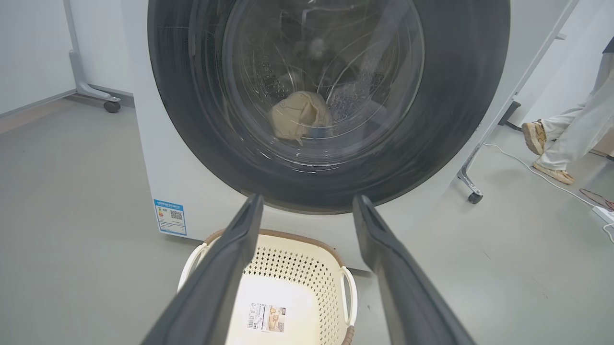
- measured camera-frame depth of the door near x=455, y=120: 33.5 cm
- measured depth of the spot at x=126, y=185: 71.6 cm
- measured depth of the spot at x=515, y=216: 106.8 cm
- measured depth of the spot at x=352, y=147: 43.1 cm
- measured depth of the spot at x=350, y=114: 43.1 cm
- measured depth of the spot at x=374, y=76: 38.0 cm
